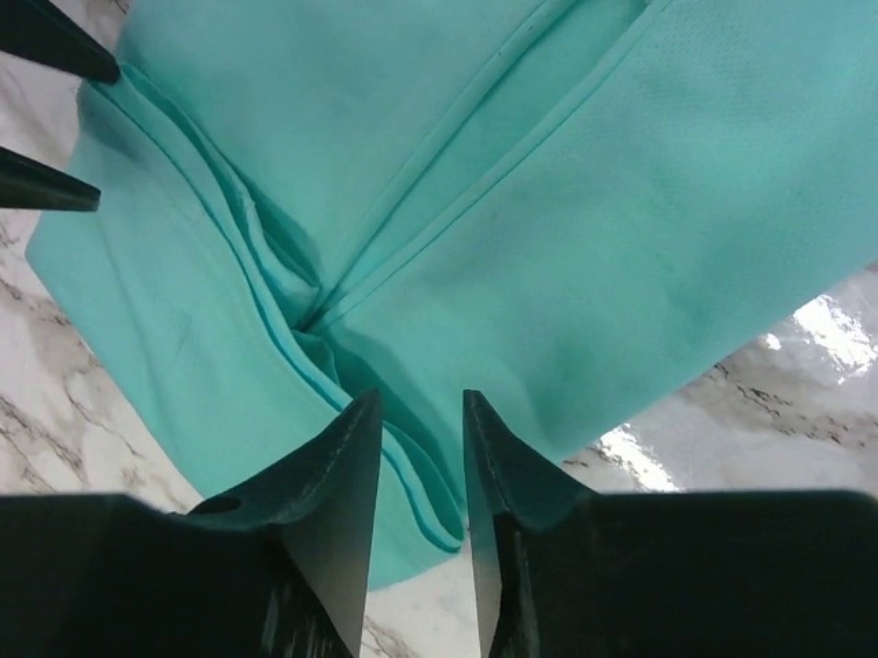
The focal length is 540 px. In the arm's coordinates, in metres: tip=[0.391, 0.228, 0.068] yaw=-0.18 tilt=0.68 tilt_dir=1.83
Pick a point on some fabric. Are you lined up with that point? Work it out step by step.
Fabric: pixel (543, 206)
Where the gripper would land if it went straight down: (468, 354)
Gap right in the image ~ 0.025 m
Gap up in the image ~ 0.051 m
Image right, in the arm's axes = (cos(yaw), sin(yaw)) = (cos(-0.18), sin(-0.18)) = (0.984, -0.179)
Image up, in the arm's axes = (-sin(yaw), cos(yaw)) = (0.179, 0.984)
Move = gap right * image right + gap up * image up = 0.025 * (0.984, -0.179) + 0.051 * (0.179, 0.984) = (0.034, 0.046) m
Target = tip + move = (0.391, 0.228) + (0.034, 0.046) = (0.425, 0.274) m
Length of the move = sqrt(0.034**2 + 0.046**2) = 0.057 m
Lined up (within 0.02 m)? 0.057 >= 0.02, so no
